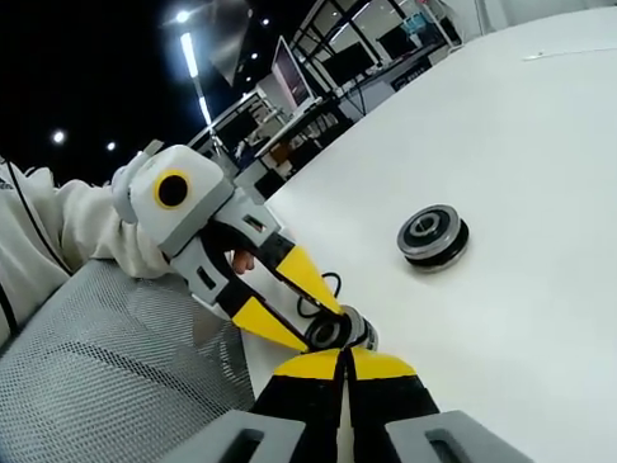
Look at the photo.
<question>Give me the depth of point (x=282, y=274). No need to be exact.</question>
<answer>Close to 16 centimetres.</answer>
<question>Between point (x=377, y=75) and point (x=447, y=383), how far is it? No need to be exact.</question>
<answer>Roughly 243 centimetres in a straight line.</answer>
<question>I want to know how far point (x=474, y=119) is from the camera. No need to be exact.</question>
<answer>About 25 centimetres.</answer>
